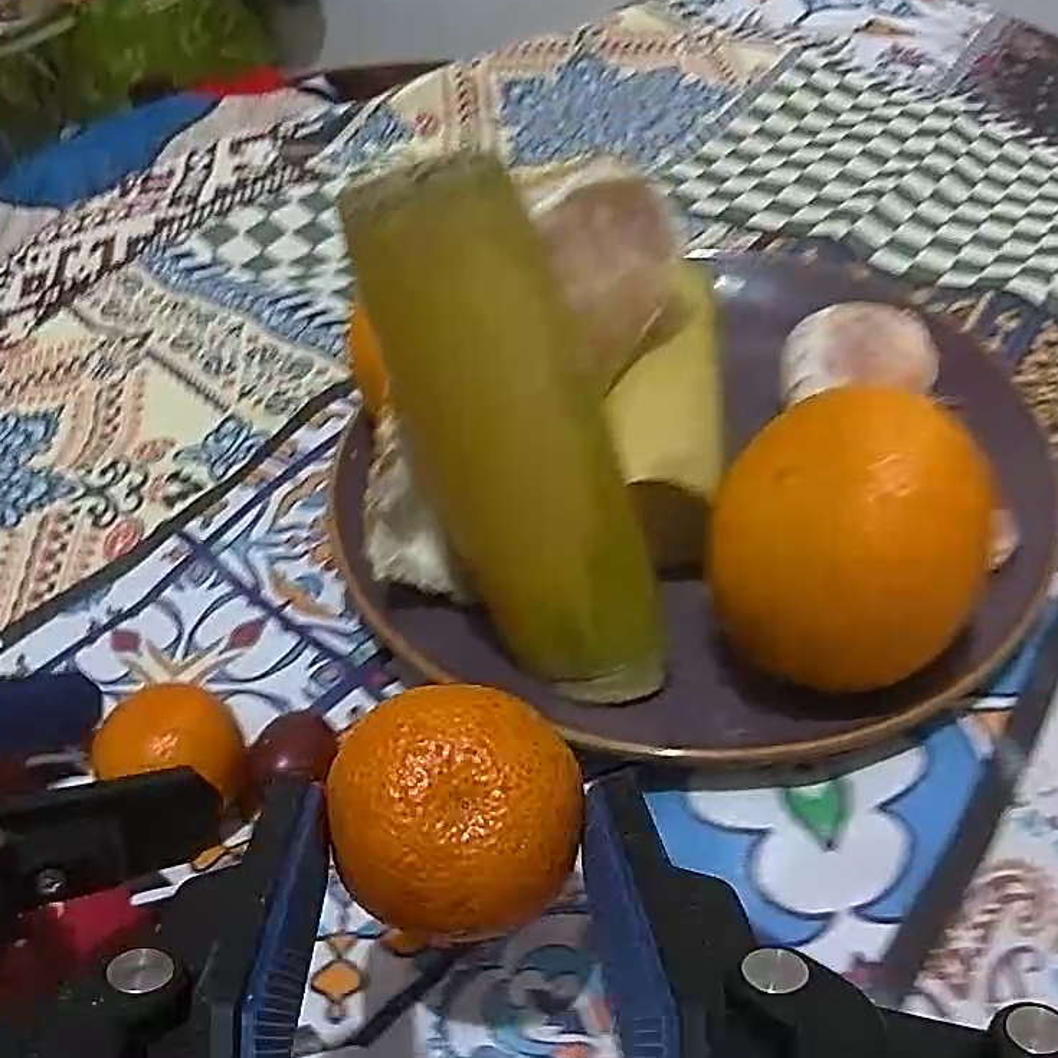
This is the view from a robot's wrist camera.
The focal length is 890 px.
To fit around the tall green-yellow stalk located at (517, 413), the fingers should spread 41 mm.
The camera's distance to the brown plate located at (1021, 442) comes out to 198 mm.
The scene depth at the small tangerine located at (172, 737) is 172 mm.
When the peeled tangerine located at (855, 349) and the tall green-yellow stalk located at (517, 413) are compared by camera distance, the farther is the peeled tangerine.
